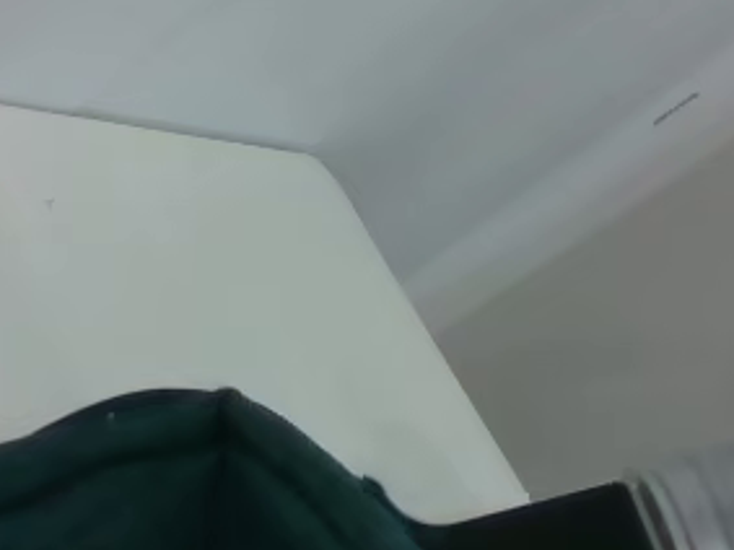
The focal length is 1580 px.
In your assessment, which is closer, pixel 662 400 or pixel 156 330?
pixel 156 330

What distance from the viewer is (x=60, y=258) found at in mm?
608

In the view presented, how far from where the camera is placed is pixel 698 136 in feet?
4.79

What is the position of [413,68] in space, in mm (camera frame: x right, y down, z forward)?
(25, -111, 864)

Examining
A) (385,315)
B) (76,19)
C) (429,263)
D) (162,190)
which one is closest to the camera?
(76,19)

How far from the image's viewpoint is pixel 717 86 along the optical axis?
51.51 inches

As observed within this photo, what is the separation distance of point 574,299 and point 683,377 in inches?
5.24

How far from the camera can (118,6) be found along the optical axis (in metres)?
0.61

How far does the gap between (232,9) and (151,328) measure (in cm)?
13.9

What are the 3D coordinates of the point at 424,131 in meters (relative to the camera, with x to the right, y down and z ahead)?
(0.035, -0.088, 0.984)

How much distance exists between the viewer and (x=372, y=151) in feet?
3.19

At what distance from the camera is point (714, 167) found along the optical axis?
1.58m

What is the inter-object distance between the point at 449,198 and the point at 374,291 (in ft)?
1.00

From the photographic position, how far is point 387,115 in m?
0.92

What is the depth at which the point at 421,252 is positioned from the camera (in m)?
1.30

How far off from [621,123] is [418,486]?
0.55 metres

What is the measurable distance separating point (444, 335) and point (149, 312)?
1048mm

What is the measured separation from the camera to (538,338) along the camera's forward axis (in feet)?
5.42

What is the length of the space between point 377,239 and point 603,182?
1.059ft

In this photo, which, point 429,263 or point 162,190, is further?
point 429,263

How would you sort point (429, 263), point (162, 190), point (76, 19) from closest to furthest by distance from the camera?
point (76, 19) → point (162, 190) → point (429, 263)

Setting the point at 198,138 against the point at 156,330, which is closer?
the point at 156,330

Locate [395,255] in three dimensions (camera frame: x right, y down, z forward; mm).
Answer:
(23, -15, 1264)
